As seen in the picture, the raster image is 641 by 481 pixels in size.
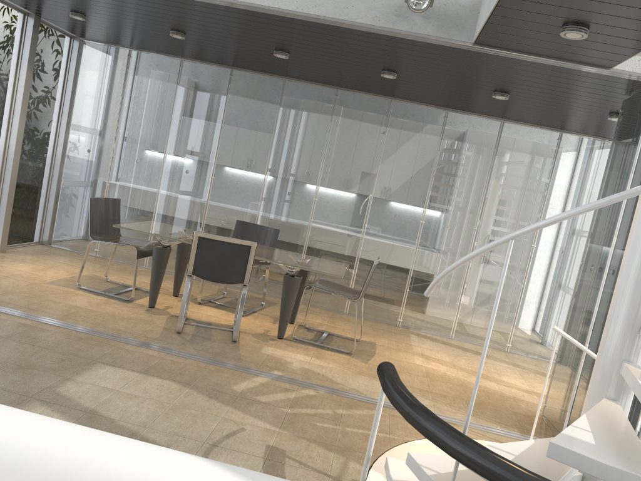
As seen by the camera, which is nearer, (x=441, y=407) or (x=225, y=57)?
(x=441, y=407)

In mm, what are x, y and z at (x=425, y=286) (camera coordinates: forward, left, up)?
(6774, -1287, -561)

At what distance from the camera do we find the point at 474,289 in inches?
265

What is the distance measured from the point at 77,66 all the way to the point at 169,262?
276 centimetres

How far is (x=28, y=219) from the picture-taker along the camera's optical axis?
6.97 m

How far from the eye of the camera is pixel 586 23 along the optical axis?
308 centimetres

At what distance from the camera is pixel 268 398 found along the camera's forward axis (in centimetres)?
386

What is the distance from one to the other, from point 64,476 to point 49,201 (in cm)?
657

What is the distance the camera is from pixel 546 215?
21.4 feet

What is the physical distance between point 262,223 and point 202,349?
2669 mm

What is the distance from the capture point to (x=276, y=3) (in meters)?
4.01

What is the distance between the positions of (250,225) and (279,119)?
4.66 feet

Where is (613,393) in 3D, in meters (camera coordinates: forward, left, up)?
(2.68, -1.42, -0.74)

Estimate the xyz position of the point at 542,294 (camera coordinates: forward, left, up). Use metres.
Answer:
(6.63, -2.65, -0.65)

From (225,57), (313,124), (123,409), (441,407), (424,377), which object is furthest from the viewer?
(313,124)

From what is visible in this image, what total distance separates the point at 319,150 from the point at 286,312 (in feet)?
7.75

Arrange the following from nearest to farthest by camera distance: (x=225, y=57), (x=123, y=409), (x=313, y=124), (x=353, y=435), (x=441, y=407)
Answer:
(x=123, y=409) < (x=353, y=435) < (x=441, y=407) < (x=225, y=57) < (x=313, y=124)

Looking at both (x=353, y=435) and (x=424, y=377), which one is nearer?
(x=353, y=435)

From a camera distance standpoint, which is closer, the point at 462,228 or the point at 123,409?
the point at 123,409

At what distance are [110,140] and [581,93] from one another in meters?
5.44

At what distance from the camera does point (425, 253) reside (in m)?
6.74

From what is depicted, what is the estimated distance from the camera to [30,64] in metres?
6.22

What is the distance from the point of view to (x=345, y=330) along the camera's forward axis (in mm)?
6152
